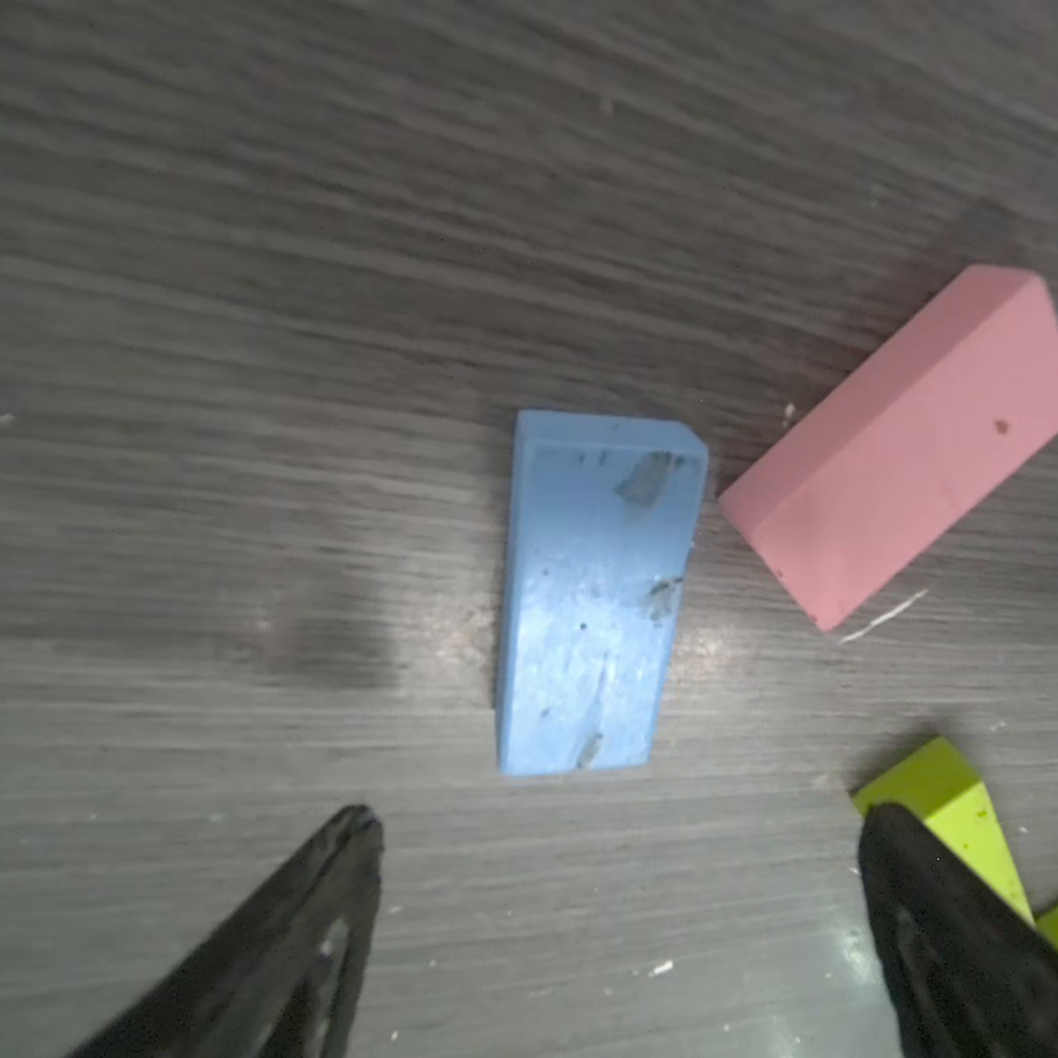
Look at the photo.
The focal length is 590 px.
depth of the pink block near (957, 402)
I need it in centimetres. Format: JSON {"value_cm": 9.2}
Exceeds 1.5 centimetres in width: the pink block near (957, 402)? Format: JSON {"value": true}
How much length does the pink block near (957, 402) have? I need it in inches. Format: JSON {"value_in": 2.3}
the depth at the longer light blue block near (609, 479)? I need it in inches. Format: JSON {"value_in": 3.3}
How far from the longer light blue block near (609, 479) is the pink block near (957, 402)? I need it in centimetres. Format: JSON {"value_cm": 5.5}
